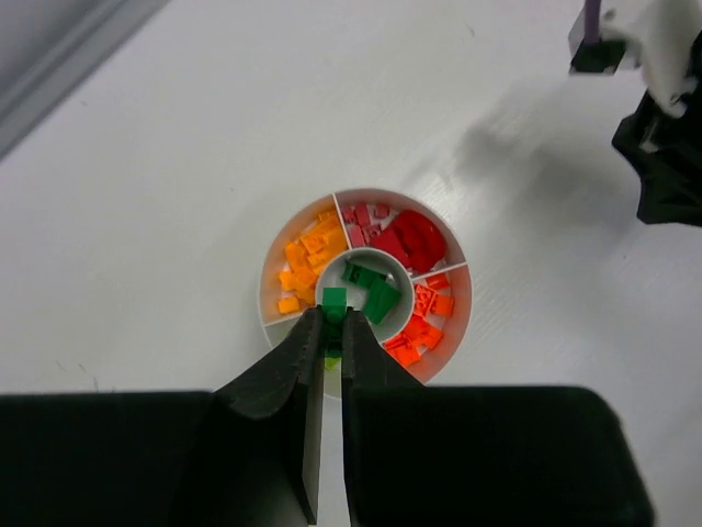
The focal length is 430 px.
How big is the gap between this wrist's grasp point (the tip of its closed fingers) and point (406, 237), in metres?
0.20

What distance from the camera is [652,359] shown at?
38.0 cm

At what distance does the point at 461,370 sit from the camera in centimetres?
38.3

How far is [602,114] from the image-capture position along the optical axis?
38.4cm

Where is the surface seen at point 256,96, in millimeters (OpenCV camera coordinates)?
(-90, -153, 391)

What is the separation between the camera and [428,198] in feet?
1.27

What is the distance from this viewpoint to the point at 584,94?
0.39 meters

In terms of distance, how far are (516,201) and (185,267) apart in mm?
304

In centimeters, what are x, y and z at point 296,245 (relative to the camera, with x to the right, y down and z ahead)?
(-4.6, -1.5, 34.3)

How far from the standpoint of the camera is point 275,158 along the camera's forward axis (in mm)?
390

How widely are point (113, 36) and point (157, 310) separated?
0.26 m

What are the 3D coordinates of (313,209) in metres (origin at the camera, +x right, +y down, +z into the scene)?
(-0.030, -0.040, 0.312)

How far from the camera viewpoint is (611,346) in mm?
381

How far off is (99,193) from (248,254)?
0.15 meters

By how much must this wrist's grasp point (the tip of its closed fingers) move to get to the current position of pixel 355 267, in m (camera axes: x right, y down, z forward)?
(0.007, -0.016, 0.193)

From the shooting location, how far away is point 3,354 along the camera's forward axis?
1.288 ft

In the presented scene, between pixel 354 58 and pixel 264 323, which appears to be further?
pixel 354 58

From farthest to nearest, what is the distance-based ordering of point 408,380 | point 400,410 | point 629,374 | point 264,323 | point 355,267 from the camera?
point 629,374 → point 355,267 → point 264,323 → point 408,380 → point 400,410

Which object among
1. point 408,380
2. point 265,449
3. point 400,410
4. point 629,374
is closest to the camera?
point 400,410

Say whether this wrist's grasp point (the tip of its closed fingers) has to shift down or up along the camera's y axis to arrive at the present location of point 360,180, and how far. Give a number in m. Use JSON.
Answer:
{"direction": "up", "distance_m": 0.094}

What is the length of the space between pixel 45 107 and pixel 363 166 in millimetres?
300

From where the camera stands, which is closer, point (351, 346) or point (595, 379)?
point (351, 346)

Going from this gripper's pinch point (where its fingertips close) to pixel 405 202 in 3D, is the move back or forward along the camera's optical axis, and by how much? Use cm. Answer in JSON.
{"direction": "forward", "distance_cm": 16.3}

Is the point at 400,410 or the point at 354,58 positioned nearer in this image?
the point at 400,410

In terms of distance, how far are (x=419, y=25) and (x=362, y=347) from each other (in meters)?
0.38

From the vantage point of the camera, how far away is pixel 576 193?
38.4 centimetres

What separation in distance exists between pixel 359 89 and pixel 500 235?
7.23 inches
